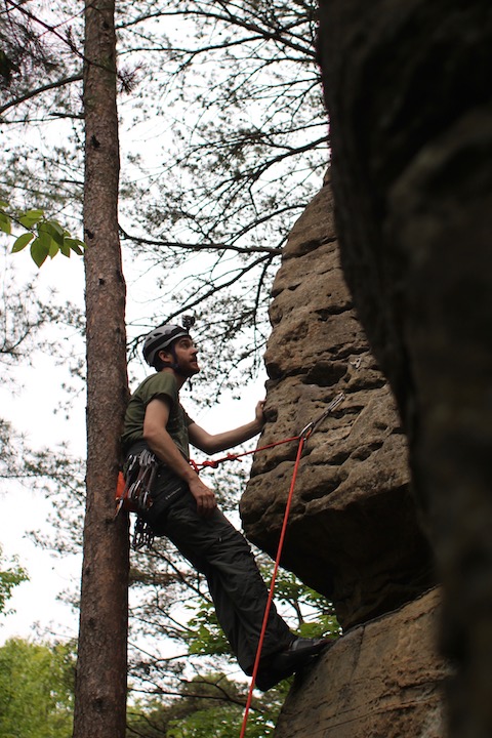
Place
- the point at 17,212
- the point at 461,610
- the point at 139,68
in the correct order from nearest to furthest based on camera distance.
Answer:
1. the point at 461,610
2. the point at 17,212
3. the point at 139,68

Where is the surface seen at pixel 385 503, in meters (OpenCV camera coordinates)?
(0.76, 0.73, 4.34)

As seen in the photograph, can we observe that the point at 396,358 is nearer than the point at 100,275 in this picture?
Yes

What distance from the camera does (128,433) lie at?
16.2ft

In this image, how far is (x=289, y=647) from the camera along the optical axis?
430 centimetres

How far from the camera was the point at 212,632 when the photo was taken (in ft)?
28.0

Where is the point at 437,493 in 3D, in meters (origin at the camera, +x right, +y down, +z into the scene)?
(0.17, 0.11, 0.69)

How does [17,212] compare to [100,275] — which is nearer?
[17,212]

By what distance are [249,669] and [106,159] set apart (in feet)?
13.1

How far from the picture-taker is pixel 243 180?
9328 mm

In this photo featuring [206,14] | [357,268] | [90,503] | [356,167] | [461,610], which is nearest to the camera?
[461,610]

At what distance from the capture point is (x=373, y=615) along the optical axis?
4.50 meters

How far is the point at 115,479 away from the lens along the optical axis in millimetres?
4898

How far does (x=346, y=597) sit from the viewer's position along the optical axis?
4809 millimetres

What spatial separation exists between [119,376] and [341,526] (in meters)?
1.80

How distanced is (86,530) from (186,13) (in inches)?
252

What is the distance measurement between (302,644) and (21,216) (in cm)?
271

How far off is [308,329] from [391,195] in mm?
4708

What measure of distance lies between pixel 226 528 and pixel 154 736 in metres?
6.60

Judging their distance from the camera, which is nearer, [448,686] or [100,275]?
[448,686]

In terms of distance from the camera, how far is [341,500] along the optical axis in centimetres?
447

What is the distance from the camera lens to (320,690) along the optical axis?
13.8 ft

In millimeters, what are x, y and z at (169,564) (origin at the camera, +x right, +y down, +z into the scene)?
(-978, 2500, 10203)
